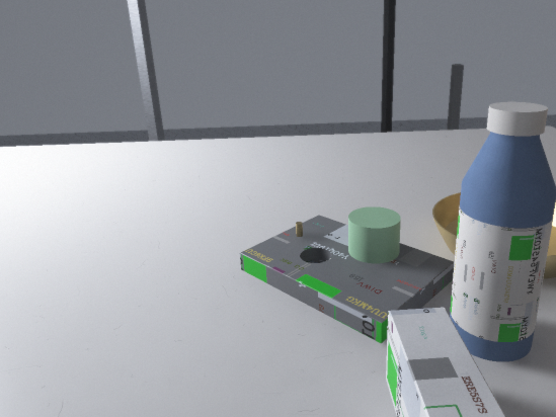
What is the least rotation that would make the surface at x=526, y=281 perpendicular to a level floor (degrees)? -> 0 deg
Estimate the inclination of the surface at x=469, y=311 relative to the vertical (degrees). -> 0 deg
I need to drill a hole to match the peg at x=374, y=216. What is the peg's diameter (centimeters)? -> 4.3 cm
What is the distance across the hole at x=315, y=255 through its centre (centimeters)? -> 2.7 cm
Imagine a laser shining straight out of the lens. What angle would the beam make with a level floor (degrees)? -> 23 deg
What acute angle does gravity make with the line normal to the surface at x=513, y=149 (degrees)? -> 67 deg
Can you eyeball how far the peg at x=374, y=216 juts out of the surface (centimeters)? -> 3.1 cm
